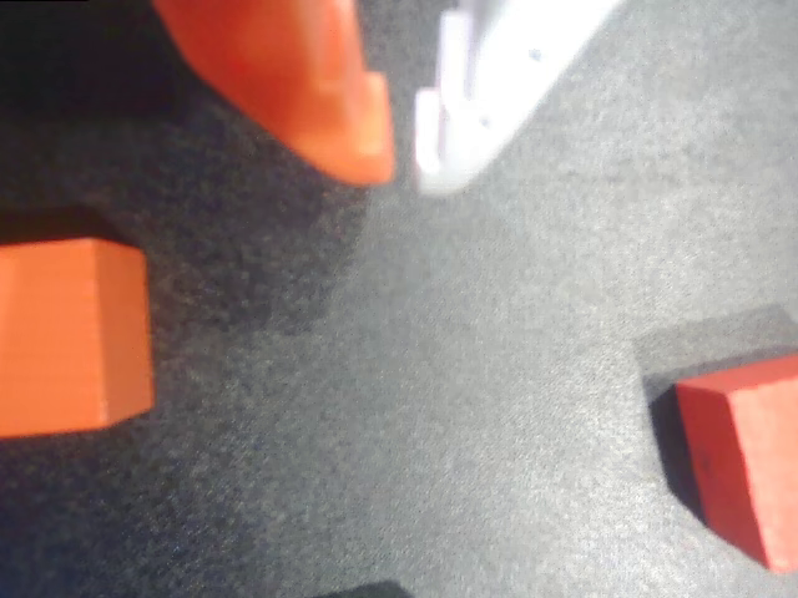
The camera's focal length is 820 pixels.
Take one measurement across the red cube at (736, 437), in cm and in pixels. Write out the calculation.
Physical size ≈ 3.2 cm
Edge pixels: (736, 368), (736, 546)
Apparent size = 546 − 368 = 178 px
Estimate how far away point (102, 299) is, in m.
0.130
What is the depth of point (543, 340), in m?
0.155
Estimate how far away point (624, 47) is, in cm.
15.9
